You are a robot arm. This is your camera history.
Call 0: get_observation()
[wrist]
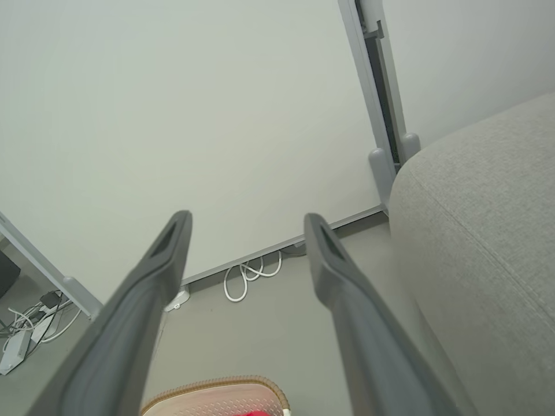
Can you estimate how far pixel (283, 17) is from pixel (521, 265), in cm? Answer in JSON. {"value_cm": 54.4}
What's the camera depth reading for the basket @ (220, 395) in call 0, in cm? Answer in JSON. {"value_cm": 46.9}
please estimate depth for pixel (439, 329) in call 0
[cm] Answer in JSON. {"value_cm": 38.8}
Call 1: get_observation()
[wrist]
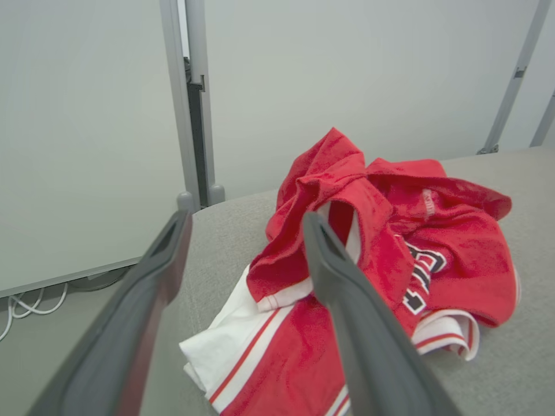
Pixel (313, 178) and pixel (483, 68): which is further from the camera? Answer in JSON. {"value": "pixel (483, 68)"}
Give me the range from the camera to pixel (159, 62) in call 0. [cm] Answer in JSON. {"value_cm": 54.9}
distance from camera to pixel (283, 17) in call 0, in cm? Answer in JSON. {"value_cm": 53.9}
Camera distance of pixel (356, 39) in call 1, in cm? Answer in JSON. {"value_cm": 67.9}
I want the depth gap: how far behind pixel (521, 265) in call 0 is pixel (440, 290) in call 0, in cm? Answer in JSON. {"value_cm": 9.8}
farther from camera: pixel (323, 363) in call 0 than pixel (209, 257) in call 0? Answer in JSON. {"value": false}
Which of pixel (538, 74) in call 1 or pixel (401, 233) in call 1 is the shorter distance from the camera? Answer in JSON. {"value": "pixel (401, 233) in call 1"}
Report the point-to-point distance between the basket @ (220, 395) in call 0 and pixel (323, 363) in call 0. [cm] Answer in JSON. {"value_cm": 21.9}
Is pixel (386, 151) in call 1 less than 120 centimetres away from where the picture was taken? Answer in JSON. {"value": true}
